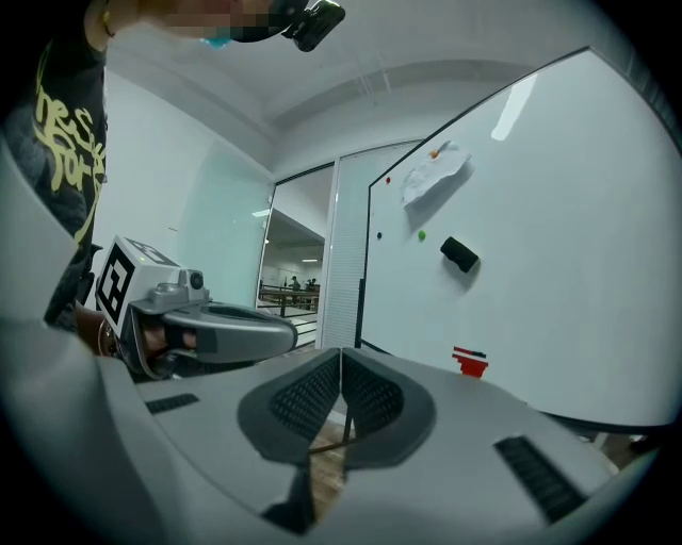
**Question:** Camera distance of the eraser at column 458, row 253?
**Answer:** Roughly 35.3 cm.

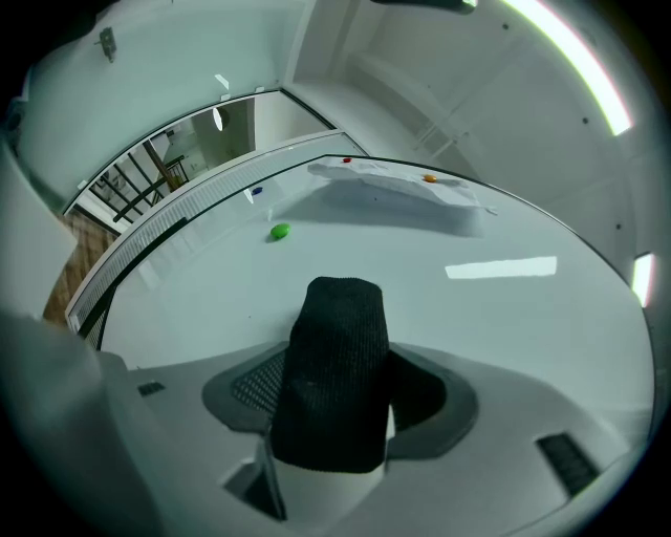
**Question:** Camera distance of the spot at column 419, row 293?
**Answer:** Roughly 10.7 cm.

